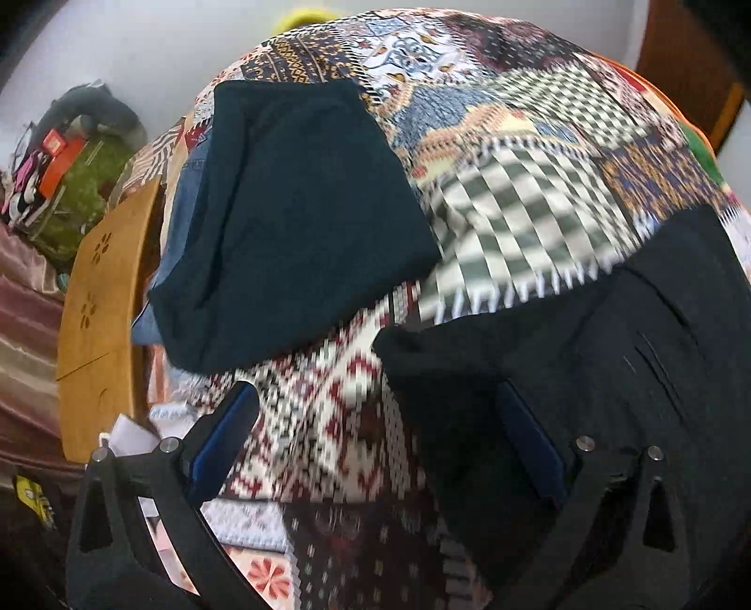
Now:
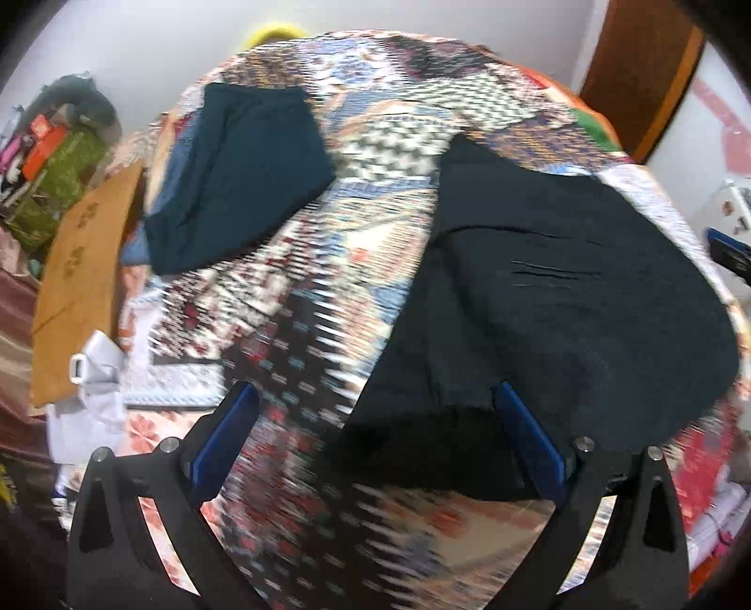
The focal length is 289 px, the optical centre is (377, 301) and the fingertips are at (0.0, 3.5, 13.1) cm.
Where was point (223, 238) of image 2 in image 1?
[259, 333]
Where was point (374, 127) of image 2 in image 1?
[491, 158]
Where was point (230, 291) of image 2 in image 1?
[277, 410]
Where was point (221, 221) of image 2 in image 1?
[254, 302]
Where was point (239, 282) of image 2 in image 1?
[289, 399]
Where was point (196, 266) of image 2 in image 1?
[226, 371]
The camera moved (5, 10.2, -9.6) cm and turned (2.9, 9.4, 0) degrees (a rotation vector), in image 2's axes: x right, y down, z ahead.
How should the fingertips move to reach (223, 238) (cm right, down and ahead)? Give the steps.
In image 1: (259, 333)
Lens distortion: too large to triangulate
Depth by eye: about 27.8 cm
Right of the camera: about -16.9 cm
Down from the camera: about -7.0 cm
From the fingertips = (right, down, depth) - fingertips = (-16.9, -7.0, 27.8) - (0.0, 3.5, 13.1) = (-16.9, -10.5, 14.7) cm
Would the fingertips close on that exact spot? no
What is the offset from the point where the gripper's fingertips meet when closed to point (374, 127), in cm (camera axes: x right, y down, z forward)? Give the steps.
In image 1: (491, 158)
Lens distortion: too large to triangulate
Depth by eye: about 27.3 cm
Right of the camera: about -0.3 cm
Down from the camera: about -19.0 cm
From the fingertips = (right, down, depth) - fingertips = (-0.3, -19.0, 27.3) - (0.0, 3.5, 13.1) = (-0.3, -22.5, 14.2) cm
Would the fingertips close on that exact spot? no
